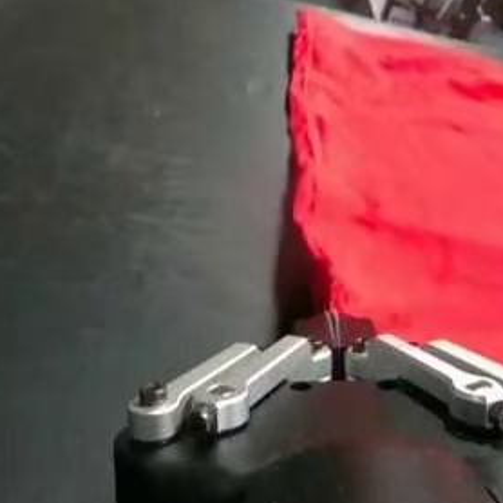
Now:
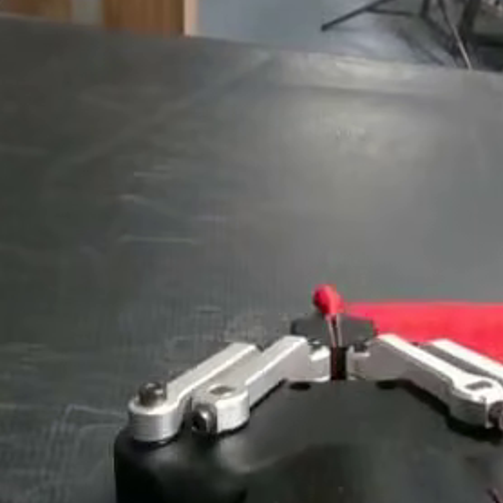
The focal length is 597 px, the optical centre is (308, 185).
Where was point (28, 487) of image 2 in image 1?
[157, 104]
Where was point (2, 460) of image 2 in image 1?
[145, 96]
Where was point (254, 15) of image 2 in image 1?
hidden
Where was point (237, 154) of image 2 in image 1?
[252, 33]
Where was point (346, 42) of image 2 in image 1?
hidden
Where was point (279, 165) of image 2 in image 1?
[274, 41]
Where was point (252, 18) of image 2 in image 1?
hidden
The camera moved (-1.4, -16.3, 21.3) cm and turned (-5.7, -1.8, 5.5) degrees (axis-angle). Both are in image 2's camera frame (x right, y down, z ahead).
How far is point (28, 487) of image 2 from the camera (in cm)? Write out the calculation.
Match in image 1: (157, 104)
Lens distortion: small
With the camera's turn undone = (157, 104) rotated by (5.7, 1.8, -5.5) degrees = (164, 58)
Parallax in y = 58 − 487 = -429 px
Pixels from centre = 58 − 185 = -127 px
Depth = (focal length × move down − pixels from centre × move ahead) / parallax = (597 × (-16.3) − (-127) × 21.3) / (-429) = (-9731.1 − (-2705.1)) / (-429) = -7026 / (-429) = 16.4 cm
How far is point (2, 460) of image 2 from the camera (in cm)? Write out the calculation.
Match in image 1: (145, 96)
Lens distortion: small
With the camera's turn undone = (145, 96) rotated by (5.7, 1.8, -5.5) degrees = (151, 51)
Parallax in y = 51 − 460 = -409 px
Pixels from centre = 51 − 185 = -134 px
Depth = (focal length × move down − pixels from centre × move ahead) / parallax = (597 × (-16.3) − (-134) × 21.3) / (-409) = (-9731.1 − (-2854.2)) / (-409) = -6876.9 / (-409) = 16.8 cm
